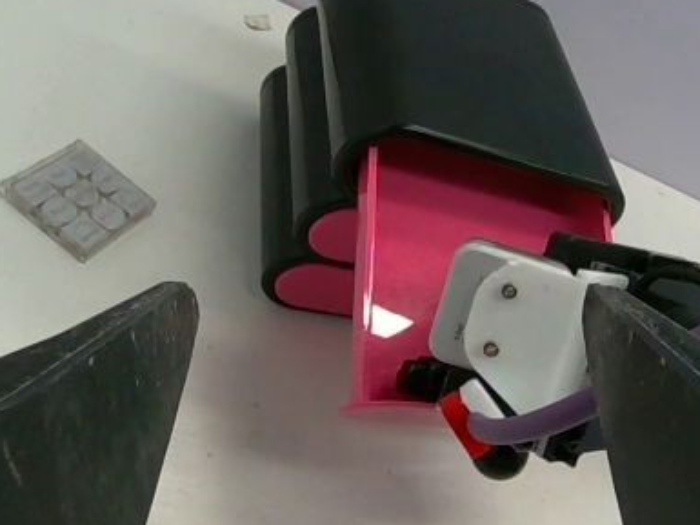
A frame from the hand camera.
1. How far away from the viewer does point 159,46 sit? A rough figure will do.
Roughly 60cm from the viewpoint.
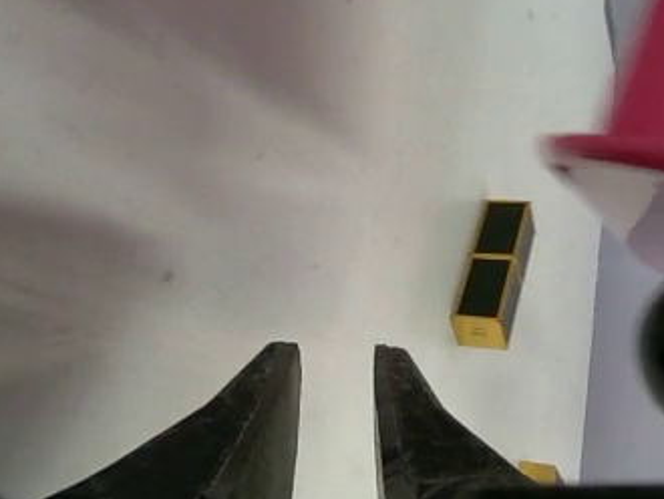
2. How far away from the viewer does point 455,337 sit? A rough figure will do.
Roughly 36cm from the viewpoint.
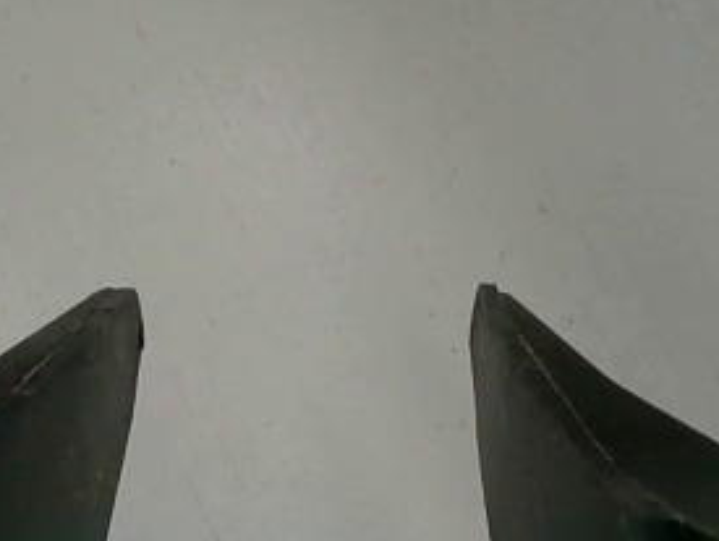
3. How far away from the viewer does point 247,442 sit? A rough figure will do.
Roughly 32cm from the viewpoint.
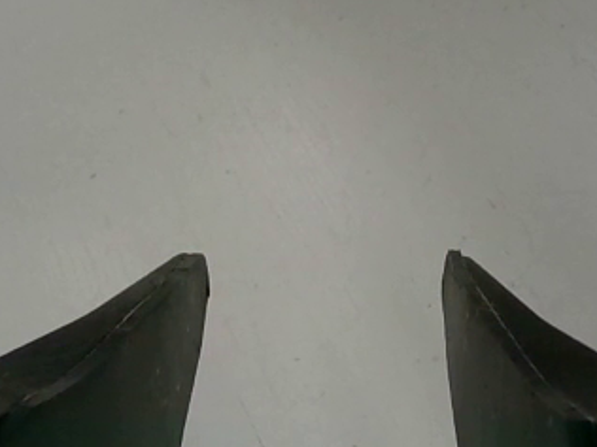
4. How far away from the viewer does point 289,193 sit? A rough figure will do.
Roughly 36cm from the viewpoint.
